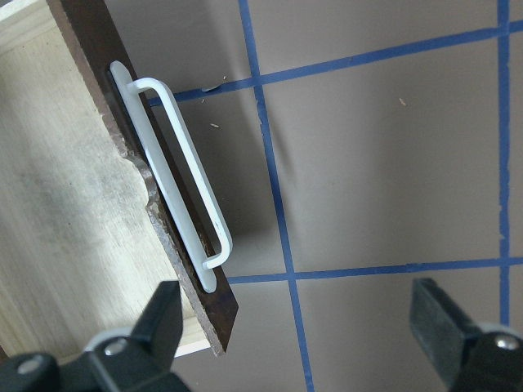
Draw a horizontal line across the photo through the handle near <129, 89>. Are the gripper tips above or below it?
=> below
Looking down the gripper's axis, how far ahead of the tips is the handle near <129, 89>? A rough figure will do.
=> 0.16m
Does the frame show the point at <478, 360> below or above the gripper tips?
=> below
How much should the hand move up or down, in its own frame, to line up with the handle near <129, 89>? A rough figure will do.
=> up: 0.09m
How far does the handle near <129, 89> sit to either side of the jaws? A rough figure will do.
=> left: 0.12m
